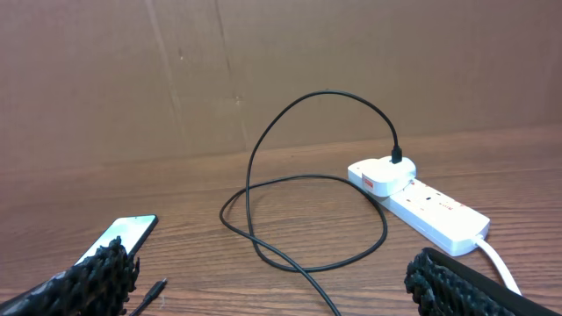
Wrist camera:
What is the current distance between the fingertips and the phone in inches? -> About 16.2 inches.
